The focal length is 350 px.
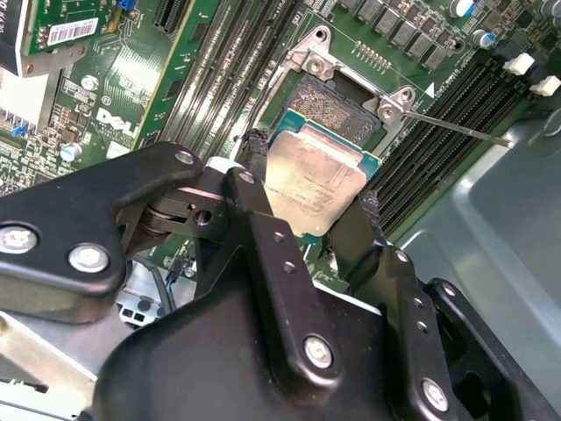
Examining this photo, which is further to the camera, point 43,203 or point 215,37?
point 215,37

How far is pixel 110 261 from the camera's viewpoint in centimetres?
6.2

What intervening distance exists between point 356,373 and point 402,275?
46 millimetres

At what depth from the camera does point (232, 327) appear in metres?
0.07

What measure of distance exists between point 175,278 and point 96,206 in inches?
7.57

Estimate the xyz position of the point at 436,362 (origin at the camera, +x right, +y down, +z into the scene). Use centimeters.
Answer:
(3.4, 3.4, 7.6)

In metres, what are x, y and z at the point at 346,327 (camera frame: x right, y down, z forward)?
(0.016, 0.028, 0.081)

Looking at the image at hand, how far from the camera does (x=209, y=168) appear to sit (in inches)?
4.56

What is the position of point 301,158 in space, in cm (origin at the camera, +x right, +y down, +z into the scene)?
(0.9, -2.0, 13.8)

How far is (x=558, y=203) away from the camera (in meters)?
0.16

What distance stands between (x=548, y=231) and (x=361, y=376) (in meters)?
0.14

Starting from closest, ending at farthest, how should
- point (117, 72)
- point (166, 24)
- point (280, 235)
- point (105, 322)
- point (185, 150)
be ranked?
point (105, 322) → point (280, 235) → point (185, 150) → point (166, 24) → point (117, 72)

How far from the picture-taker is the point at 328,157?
0.14 metres

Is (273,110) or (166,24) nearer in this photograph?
(166,24)

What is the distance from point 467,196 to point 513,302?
0.243ft

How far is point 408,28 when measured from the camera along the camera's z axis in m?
0.17

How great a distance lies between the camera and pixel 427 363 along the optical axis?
0.07 m

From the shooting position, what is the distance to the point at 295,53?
17.3cm

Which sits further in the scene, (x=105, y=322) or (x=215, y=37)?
(x=215, y=37)

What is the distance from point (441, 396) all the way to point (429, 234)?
0.540 feet

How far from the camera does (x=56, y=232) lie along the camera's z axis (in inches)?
2.41

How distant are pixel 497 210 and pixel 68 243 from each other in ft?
0.65

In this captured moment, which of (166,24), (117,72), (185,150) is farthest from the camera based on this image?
(117,72)
